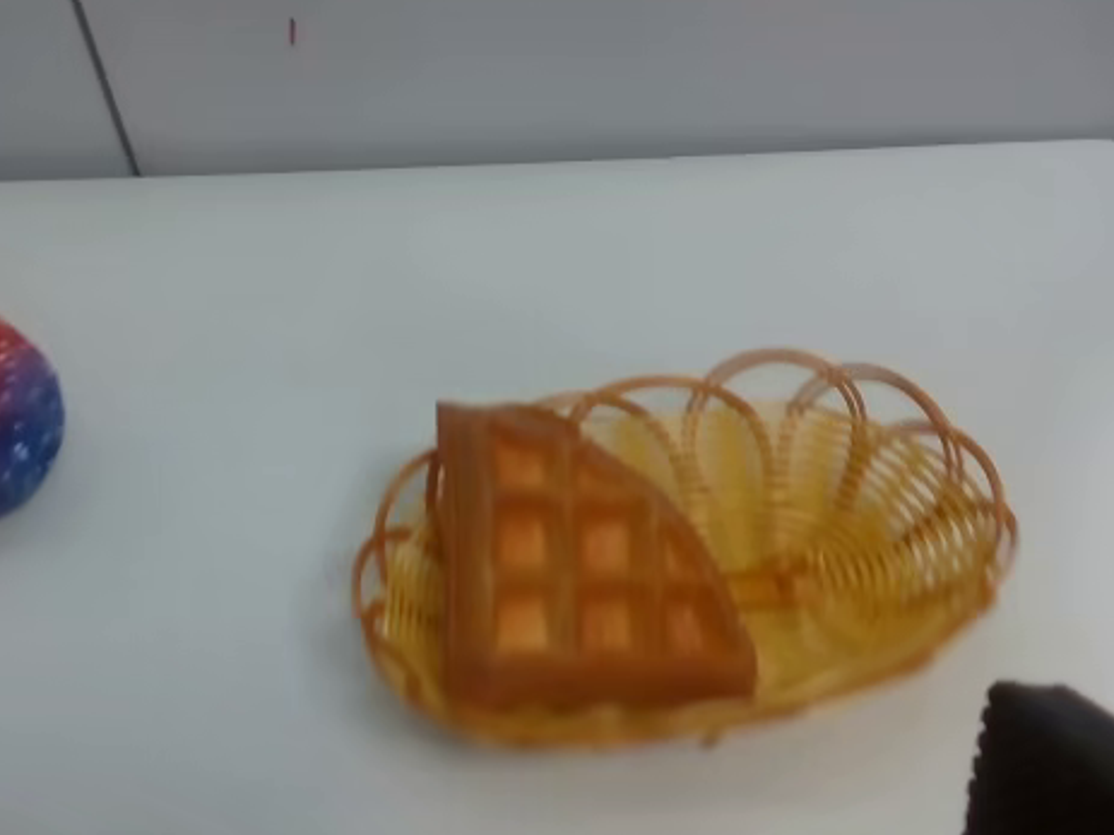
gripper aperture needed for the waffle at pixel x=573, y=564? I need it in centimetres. Roughly 6.8 centimetres.
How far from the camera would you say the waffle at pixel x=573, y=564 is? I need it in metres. Roughly 0.378 metres.
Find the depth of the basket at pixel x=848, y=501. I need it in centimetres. Roughly 43.6 centimetres.
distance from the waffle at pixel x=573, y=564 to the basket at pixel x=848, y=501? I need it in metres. Roughly 0.105 metres.
